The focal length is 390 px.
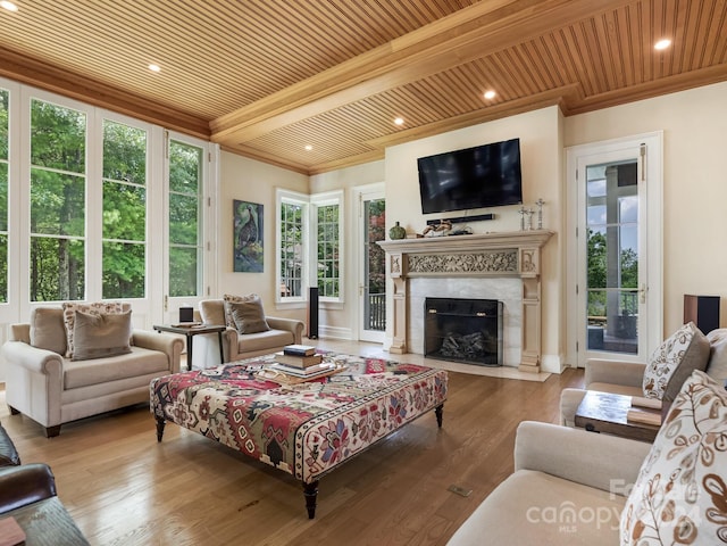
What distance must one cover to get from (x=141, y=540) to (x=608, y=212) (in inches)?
199

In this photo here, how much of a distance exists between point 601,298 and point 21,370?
554cm

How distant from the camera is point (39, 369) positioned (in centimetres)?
263

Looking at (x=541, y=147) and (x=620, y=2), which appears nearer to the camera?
(x=620, y=2)

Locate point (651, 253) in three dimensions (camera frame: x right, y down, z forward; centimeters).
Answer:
(309, -21, 423)

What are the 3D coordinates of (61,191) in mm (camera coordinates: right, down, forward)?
(-3276, -882, 4285)

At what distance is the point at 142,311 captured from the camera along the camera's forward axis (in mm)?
4902

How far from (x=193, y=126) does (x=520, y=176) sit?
433 centimetres

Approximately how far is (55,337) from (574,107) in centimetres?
571

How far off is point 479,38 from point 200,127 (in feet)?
12.9

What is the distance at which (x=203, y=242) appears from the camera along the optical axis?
222 inches

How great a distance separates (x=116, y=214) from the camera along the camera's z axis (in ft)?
15.5

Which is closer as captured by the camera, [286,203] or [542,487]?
[542,487]

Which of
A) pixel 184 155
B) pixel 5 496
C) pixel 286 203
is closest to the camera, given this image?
pixel 5 496

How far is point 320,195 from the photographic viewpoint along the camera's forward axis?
717 centimetres

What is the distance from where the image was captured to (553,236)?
177 inches

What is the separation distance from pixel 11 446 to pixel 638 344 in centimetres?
522

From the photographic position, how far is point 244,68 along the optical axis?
405 centimetres

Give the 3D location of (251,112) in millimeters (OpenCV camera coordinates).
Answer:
(-1417, -2036, 4996)

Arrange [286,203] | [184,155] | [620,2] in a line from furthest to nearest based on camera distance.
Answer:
1. [286,203]
2. [184,155]
3. [620,2]

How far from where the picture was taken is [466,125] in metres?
5.09

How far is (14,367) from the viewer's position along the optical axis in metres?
2.97

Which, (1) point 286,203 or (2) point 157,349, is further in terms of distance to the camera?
(1) point 286,203
